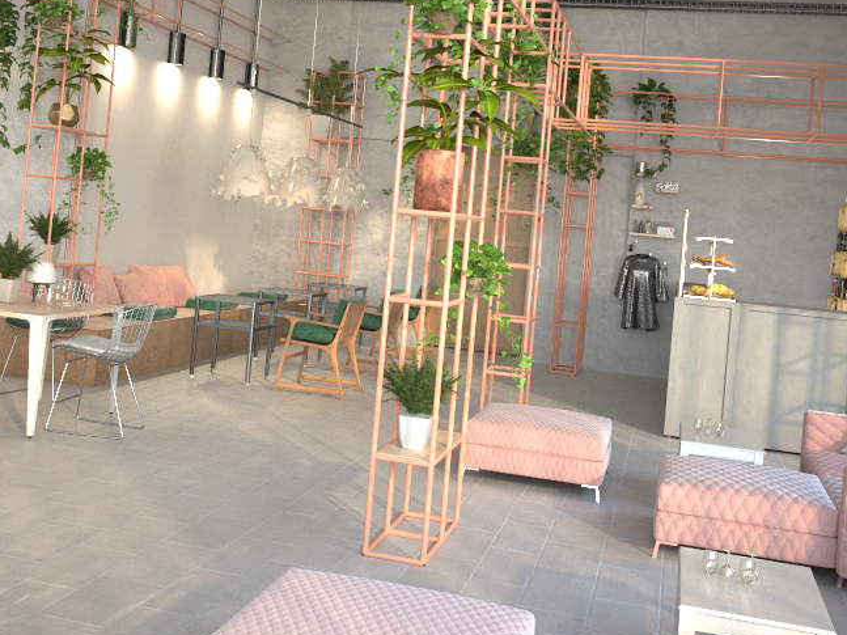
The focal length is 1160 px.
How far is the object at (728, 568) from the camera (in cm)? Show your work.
Edge pixels: (704, 565), (758, 573)
True size ≈ 21.2 cm
Apparent size = sqrt((758 - 704)^2 + (573 - 565)^2) = 55 px
Depth = focal length * true size / apparent size = 1160 * 21.2 / 55 = 447.1 cm
